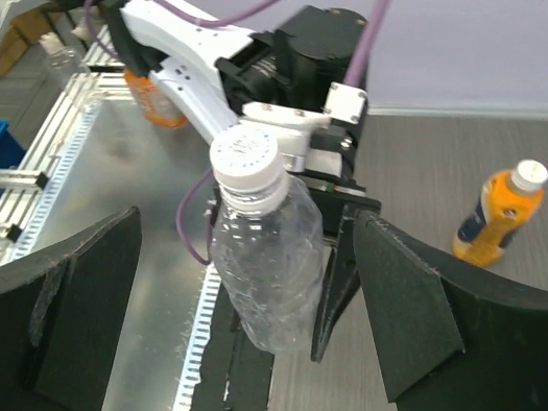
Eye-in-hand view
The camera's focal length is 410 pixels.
In reality, the white cap near (530, 174) is 3.1 cm wide.
From where the picture was taken, the white cap near (530, 174) is about 43.3 cm away.
